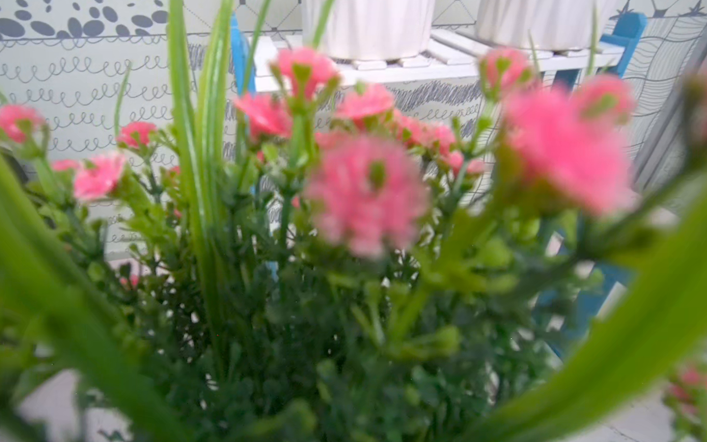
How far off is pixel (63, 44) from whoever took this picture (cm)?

38.2cm

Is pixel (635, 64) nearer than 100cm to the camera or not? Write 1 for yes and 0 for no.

1

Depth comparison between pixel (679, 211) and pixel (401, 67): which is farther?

Pixel (401, 67)

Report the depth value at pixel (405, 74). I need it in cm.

23.4cm

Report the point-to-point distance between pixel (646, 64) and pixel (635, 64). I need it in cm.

2.2cm

